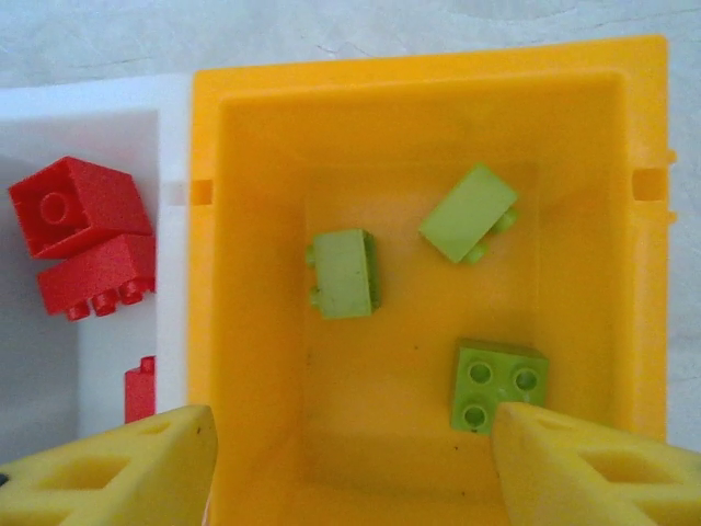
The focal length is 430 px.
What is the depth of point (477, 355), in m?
0.159
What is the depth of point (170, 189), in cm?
12.3
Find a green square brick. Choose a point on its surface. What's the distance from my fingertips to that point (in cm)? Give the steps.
Where the fingertips would meet: at (352, 426), depth ≈ 9.3 cm
Green square brick: at (342, 256), depth ≈ 15.7 cm
Ahead = object depth − fingertip depth = 15.7 − 9.3 = 6.4 cm
Right of the fingertips ≈ -0.3 cm
Down from the fingertips ≈ -3.8 cm
Distance = √(ahead² + right² + down²) = √(6.4² + (-0.3)² + (-3.8)²) = 7.4 cm
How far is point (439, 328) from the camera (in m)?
0.181
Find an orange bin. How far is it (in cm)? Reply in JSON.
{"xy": [332, 410], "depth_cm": 18.9}
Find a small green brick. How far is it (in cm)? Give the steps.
Pixel: (495, 373)
Edge pixels: (454, 384), (546, 394)
Size in the image = √((546 − 454)² + (394 − 384)²) = 93 px
Actual size ≈ 3.2 cm
Depth = focal length × actual size ÷ size in the image = 430 × 3.2 ÷ 93 = 14.8 cm
